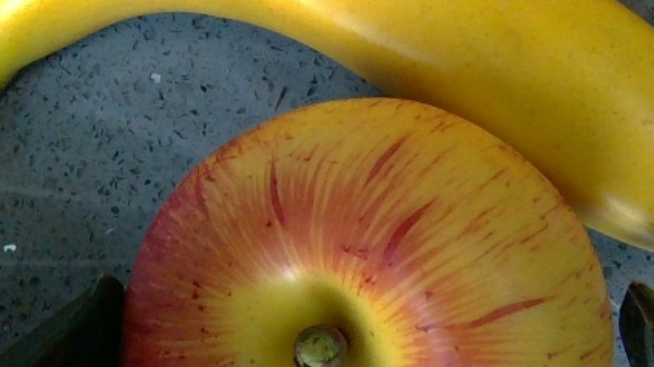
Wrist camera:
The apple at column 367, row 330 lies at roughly 7.5 cm from the camera.
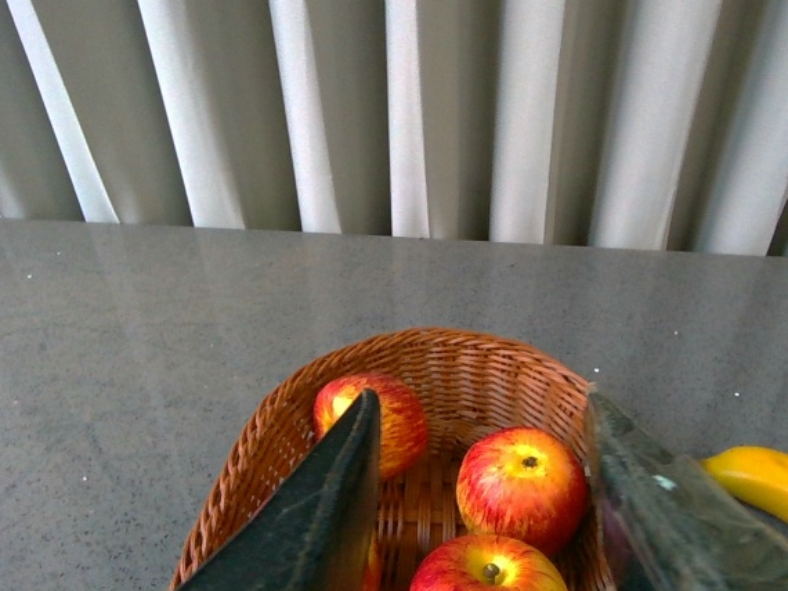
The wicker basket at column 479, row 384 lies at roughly 39.8 cm from the camera.
